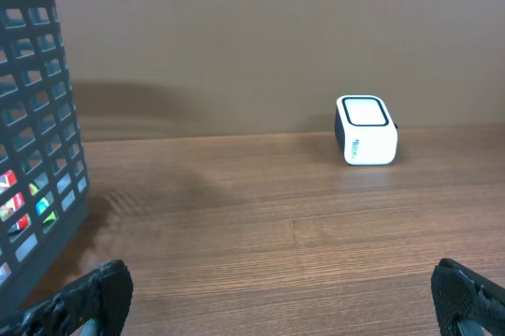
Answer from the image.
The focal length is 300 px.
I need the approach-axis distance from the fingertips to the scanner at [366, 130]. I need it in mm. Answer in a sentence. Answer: Depth-wise, along the approach, the scanner at [366, 130] lies in front of the fingers by 408 millimeters.
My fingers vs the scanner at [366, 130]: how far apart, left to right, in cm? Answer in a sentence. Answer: The lateral move that lines the hand up with the scanner at [366, 130] is 13.6 centimeters to the right.
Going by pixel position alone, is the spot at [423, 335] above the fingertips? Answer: No.
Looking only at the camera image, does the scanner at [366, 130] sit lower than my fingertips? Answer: No.
